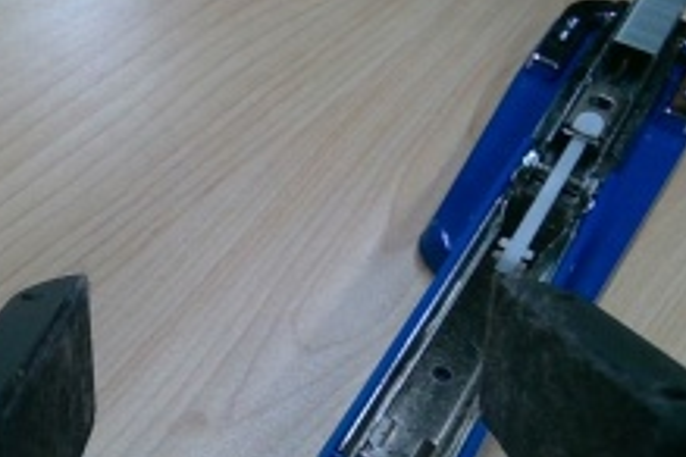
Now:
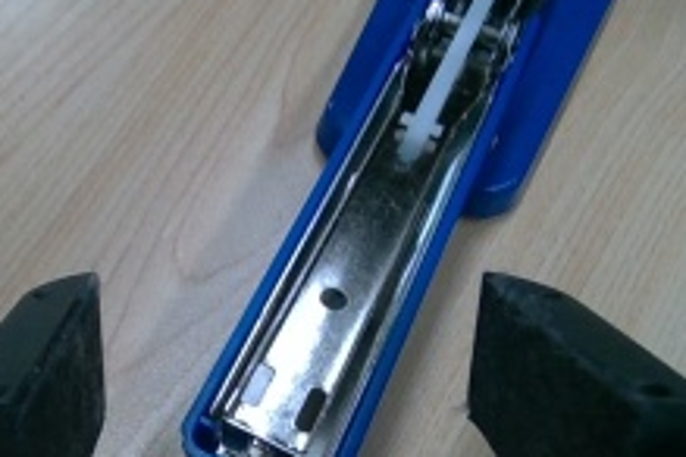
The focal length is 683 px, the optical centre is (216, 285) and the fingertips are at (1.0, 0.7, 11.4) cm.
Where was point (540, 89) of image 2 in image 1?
[612, 230]
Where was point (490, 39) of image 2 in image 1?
[574, 187]
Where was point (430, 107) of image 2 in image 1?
[524, 236]
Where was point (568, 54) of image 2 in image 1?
[637, 203]
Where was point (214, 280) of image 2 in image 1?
[326, 352]
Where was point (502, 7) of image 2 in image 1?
[586, 162]
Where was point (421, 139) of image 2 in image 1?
[515, 260]
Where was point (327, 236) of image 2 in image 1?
[439, 326]
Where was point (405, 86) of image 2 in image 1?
[504, 216]
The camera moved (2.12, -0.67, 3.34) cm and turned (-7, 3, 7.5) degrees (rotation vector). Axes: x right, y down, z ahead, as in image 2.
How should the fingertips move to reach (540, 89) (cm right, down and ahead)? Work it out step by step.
Match in image 1: (612, 230)
Lens distortion: small, but the parallax is too slight for a reliable depth
Depth by eye ≈ 16.0 cm
Right of the camera = (x − centre x) × depth / focal length = (540 − 216) × 16.0 / 683 = 7.6 cm
Down from the camera = (y − centre y) × depth / focal length = (89 − 285) × 16.0 / 683 = -4.6 cm
Offset = (right, down, depth) − fingertips = (7.6, -4.6, 16.0) − (1.0, 0.7, 11.4) = (6.6, -5.3, 4.6) cm
Between the fingers? no
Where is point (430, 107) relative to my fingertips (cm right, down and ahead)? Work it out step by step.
Match in image 1: (524, 236)
Lens distortion: small
With the camera's turn undone = (524, 236) rotated by (7, -3, -7.5) degrees = (473, 115)
Disparity in x = 473 − 430 = 43 px
Pixels from centre = 473 − 216 = 257 px
Depth = (focal length × move right − pixels from centre × move ahead) / disparity = (683 × 2.12 − 257 × 3.34) / 43 = (1447.96 − 858.38) / 43 = 589.58 / 43 = 13.7 cm
Right of the camera = (x − centre x) × depth / focal length = (430 − 216) × 13.7 / 683 = 4.3 cm
Down from the camera = (y − centre y) × depth / focal length = (107 − 285) × 13.7 / 683 = -3.6 cm
Offset = (right, down, depth) − fingertips = (4.3, -3.6, 13.7) − (1.0, 0.7, 11.4) = (3.3, -4.3, 2.3) cm
Between the fingers? no
